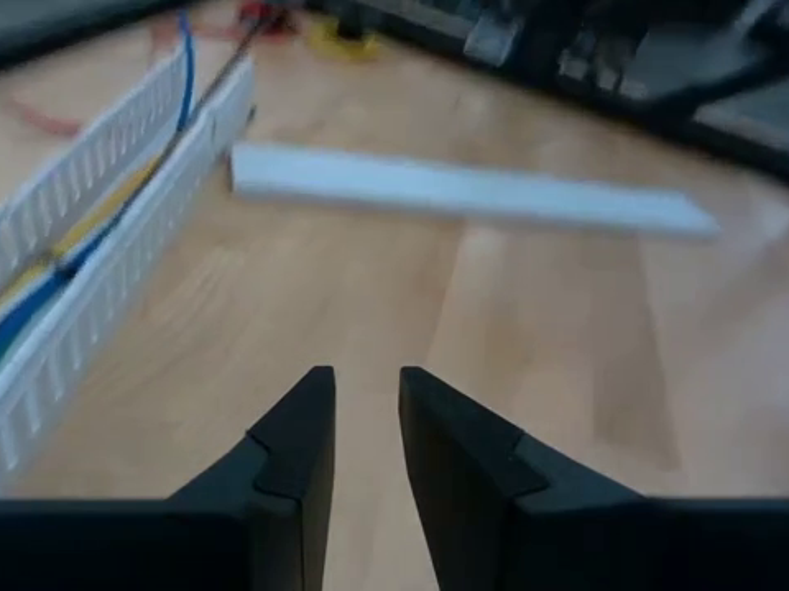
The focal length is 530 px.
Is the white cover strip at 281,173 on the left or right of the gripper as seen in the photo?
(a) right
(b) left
(b)

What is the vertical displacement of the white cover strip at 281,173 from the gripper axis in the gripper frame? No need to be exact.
up by 14 mm

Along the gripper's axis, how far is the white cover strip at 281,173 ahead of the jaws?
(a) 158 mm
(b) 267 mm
(b)

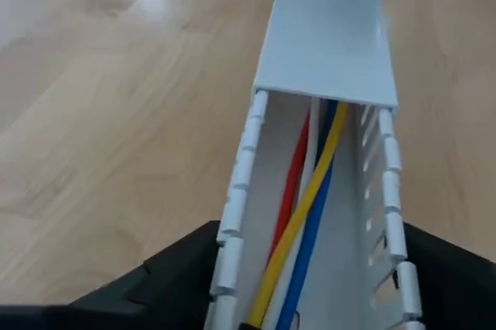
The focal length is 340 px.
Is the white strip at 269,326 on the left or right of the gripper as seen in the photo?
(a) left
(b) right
(a)

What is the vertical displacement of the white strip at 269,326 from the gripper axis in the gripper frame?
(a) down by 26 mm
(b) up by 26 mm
(a)

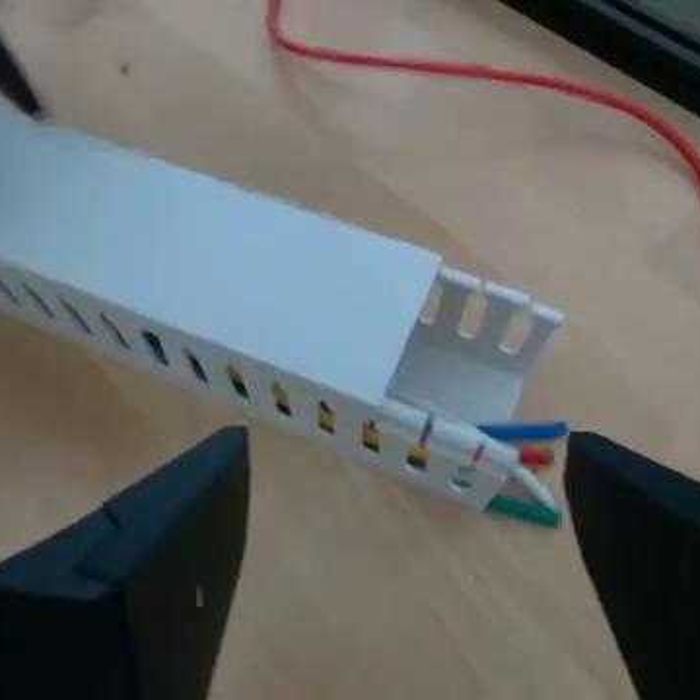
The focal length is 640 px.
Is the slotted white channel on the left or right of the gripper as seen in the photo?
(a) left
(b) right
(a)

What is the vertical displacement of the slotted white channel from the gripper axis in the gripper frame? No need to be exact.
up by 12 mm

